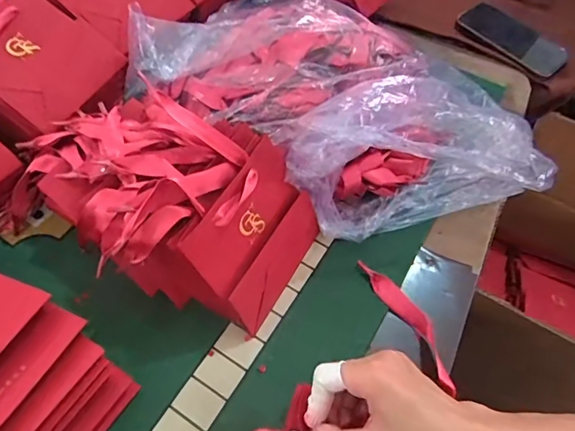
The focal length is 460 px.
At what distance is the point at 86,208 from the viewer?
414mm

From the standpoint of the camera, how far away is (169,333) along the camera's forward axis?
44.1 cm

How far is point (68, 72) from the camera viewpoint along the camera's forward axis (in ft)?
1.638

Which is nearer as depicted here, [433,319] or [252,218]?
[252,218]

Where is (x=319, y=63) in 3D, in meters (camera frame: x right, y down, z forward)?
(0.036, -0.173, 0.520)

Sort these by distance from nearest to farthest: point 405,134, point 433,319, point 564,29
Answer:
point 405,134
point 433,319
point 564,29

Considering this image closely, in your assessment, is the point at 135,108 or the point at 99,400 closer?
the point at 99,400

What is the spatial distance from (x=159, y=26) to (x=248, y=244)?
0.275 metres

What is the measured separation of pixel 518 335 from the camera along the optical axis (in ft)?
1.863

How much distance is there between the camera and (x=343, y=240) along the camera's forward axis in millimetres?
494

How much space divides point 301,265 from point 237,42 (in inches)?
10.26

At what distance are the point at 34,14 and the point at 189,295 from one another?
0.367 m

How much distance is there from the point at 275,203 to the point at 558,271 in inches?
26.44

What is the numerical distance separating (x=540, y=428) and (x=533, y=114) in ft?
1.690

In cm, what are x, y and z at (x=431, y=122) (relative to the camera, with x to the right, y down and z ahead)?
(13.6, -8.8, 43.7)

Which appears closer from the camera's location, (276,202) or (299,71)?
(276,202)

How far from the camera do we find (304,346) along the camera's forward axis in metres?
0.445

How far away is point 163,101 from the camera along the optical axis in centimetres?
38.7

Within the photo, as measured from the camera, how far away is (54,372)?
1.186ft

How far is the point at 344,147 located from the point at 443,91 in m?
0.138

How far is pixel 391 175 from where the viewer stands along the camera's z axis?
19.55 inches

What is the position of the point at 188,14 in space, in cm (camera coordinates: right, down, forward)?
(-13.4, -27.1, 61.2)

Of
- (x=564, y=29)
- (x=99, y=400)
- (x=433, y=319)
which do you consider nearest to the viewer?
(x=99, y=400)
